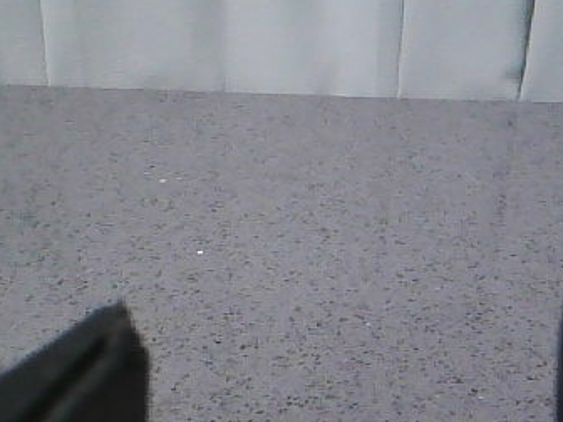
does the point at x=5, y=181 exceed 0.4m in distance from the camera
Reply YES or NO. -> YES
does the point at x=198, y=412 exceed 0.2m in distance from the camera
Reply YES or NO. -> YES
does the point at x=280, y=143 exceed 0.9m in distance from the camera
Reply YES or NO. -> NO
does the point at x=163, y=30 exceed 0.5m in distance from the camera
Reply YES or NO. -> YES
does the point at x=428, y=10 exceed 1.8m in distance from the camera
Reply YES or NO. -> NO
